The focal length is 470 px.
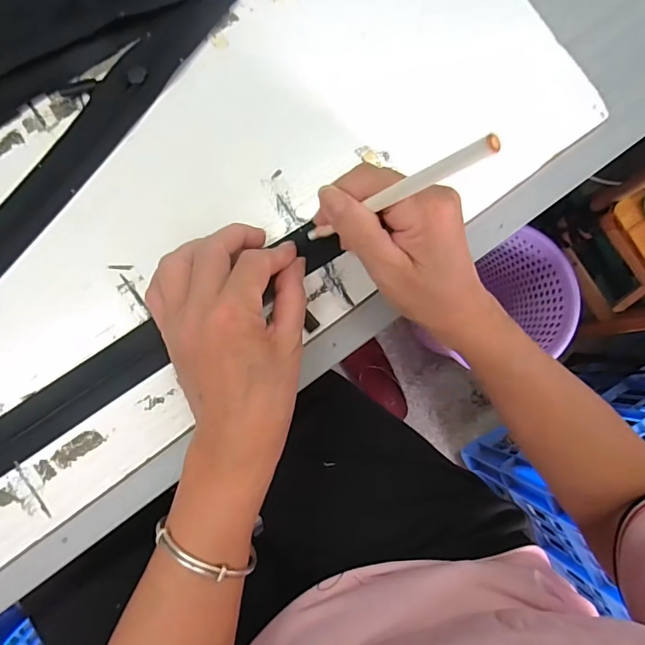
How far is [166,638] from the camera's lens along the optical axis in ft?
0.848

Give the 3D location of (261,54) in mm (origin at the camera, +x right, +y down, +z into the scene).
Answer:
(-43, -191, 328)

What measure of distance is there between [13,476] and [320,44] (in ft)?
1.155

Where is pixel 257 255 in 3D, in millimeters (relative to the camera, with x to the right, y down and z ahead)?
(-37, -39, 269)

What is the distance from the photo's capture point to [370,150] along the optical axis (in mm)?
328

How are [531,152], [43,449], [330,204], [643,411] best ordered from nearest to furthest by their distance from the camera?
1. [330,204]
2. [43,449]
3. [531,152]
4. [643,411]

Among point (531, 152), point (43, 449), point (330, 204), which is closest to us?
point (330, 204)

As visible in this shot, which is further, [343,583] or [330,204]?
[343,583]

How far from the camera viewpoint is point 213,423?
0.257m

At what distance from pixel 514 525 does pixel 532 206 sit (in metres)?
0.271

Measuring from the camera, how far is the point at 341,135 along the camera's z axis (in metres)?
0.329

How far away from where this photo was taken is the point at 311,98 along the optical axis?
0.331 meters

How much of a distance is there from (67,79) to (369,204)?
0.728ft

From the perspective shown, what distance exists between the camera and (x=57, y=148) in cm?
30.3

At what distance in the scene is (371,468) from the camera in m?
0.415

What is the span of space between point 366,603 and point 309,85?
14.46 inches

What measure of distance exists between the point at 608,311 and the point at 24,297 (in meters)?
0.909

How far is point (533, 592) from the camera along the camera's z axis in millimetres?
332

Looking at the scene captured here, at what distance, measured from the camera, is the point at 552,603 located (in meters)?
0.337

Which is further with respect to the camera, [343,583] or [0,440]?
[343,583]

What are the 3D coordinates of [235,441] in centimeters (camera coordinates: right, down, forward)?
(-4.8, 6.5, 25.7)

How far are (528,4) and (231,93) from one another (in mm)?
236

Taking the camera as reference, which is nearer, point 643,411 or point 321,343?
point 321,343
